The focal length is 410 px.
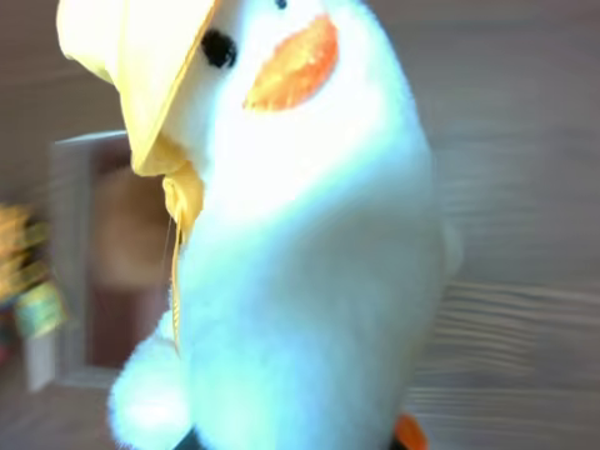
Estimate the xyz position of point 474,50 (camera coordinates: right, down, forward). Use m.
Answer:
(0.140, -0.140, 0.327)

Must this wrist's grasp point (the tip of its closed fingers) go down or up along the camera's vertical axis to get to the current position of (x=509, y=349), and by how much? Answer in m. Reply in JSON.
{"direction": "down", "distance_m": 0.061}

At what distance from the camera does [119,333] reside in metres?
0.332

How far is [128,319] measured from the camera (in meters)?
0.330

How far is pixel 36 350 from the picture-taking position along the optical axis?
436 millimetres

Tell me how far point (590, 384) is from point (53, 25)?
0.613 metres

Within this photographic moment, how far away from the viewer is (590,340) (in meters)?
0.299

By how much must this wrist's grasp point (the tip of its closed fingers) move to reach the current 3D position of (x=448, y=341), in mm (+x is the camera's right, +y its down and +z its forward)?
(120, 59, 230)

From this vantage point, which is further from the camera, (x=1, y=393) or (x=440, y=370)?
(x=1, y=393)

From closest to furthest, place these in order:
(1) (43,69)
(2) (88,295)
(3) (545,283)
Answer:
(3) (545,283) → (2) (88,295) → (1) (43,69)

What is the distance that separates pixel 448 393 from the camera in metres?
0.324

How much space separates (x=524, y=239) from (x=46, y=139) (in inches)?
19.03

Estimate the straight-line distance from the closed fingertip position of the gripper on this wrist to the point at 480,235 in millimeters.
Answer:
270

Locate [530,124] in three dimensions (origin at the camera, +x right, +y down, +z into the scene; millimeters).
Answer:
(178, -78, 314)

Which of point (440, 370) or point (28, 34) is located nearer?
point (440, 370)

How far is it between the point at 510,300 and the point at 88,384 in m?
0.411

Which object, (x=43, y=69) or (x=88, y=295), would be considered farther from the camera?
(x=43, y=69)

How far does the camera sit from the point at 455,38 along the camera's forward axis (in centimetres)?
33.1

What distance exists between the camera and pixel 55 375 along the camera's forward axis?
428 millimetres

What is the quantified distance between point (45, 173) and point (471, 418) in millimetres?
482

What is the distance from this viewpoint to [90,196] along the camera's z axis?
0.323 m

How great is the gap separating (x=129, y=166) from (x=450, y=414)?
32.1 cm

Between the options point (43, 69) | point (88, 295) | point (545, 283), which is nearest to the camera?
point (545, 283)

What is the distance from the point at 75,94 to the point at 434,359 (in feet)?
1.459

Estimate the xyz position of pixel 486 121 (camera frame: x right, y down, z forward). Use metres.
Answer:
(0.148, -0.082, 0.323)

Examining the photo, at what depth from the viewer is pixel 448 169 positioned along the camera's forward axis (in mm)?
329

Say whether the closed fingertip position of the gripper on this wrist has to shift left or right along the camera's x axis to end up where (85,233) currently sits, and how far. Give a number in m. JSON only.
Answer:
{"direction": "left", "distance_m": 0.171}
